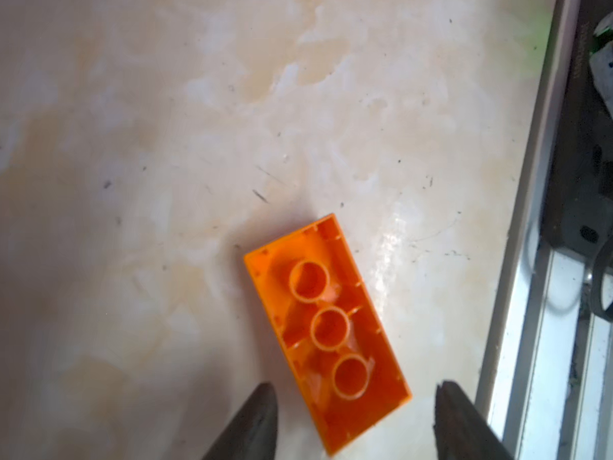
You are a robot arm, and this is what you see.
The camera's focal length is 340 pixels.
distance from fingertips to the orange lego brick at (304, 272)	4.1 cm.
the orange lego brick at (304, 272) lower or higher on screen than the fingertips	Higher.
